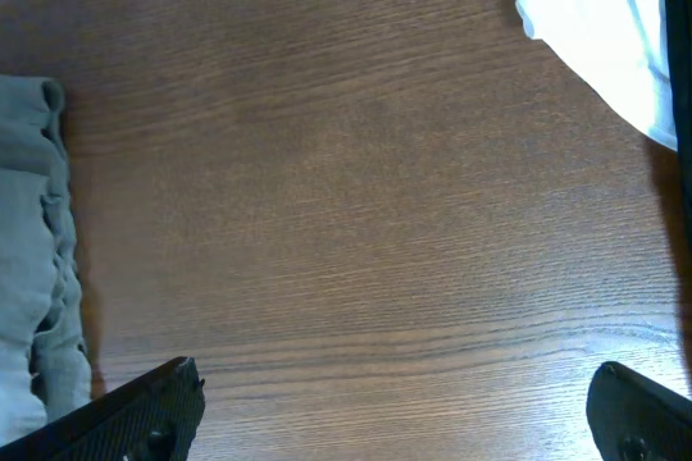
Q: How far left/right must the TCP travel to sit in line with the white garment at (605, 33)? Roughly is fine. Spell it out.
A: eleven centimetres to the right
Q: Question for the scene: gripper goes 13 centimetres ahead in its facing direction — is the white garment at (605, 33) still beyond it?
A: yes
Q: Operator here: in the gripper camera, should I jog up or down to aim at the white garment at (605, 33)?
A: up
